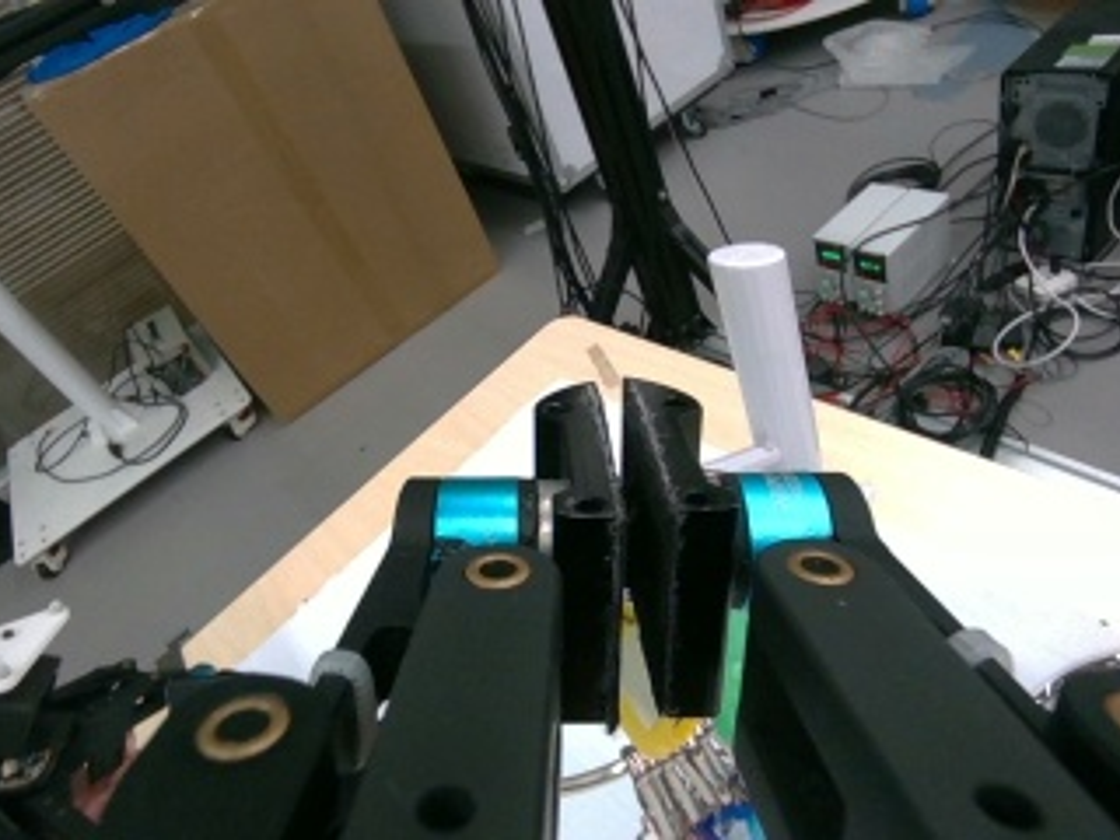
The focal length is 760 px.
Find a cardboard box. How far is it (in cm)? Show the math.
Pixel: (264, 194)
Endpoints: (152, 260), (406, 75)
Apparent span = sqrt((406 - 152)^2 + (260 - 75)^2) = 314 px
Actual span: about 69.5 cm
Depth = focal length * actual span / apparent span = 760 * 69.5 / 314 = 168.2 cm
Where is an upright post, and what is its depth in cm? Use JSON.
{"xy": [761, 351], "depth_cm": 20.3}
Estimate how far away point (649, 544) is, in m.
0.09
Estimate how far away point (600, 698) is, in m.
0.09
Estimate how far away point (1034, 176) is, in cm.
133.9
